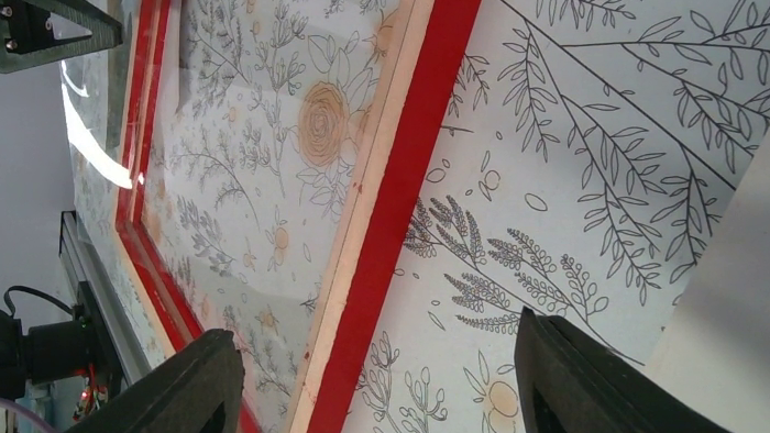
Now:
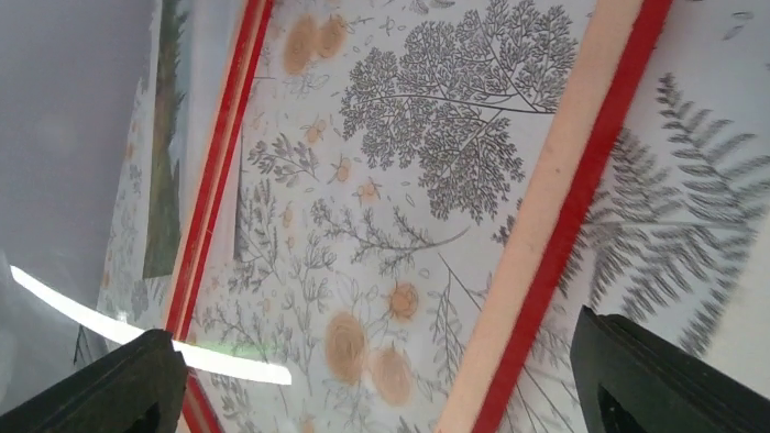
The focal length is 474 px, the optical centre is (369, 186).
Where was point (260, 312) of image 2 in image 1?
[226, 126]
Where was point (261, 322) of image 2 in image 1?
[227, 137]
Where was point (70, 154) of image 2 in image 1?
hidden
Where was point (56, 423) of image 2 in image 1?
on the gripper
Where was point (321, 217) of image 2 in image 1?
out of view
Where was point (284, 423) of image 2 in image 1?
[256, 239]
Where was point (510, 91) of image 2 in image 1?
out of view
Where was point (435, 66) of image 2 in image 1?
out of view
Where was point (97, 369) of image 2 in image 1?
on the gripper
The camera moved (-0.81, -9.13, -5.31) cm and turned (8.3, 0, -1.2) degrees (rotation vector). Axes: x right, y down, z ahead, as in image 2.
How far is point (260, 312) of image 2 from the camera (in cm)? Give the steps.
In image 1: (226, 126)
Lens distortion: small
With the camera's turn undone = (226, 126) rotated by (-8.3, 0, 1.2) degrees = (228, 192)
Parallax in y = 192 - 312 = -120 px
Pixels from centre = 192 - 186 = 6 px
Depth = (focal length * move down - pixels from centre * move ahead) / parallax = (474 * (-9.13) - 6 * (-5.31)) / (-120) = (-4327.62 - (-31.86)) / (-120) = -4295.76 / (-120) = 35.8 cm
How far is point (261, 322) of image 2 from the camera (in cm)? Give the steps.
In image 1: (227, 137)
Lens distortion: small
With the camera's turn undone = (227, 137) rotated by (-8.3, 0, 1.2) degrees = (228, 203)
Parallax in y = 203 - 322 = -119 px
Pixels from centre = 203 - 186 = 17 px
Depth = (focal length * move down - pixels from centre * move ahead) / parallax = (474 * (-9.13) - 17 * (-5.31)) / (-119) = (-4327.62 - (-90.27)) / (-119) = -4237.35 / (-119) = 35.6 cm
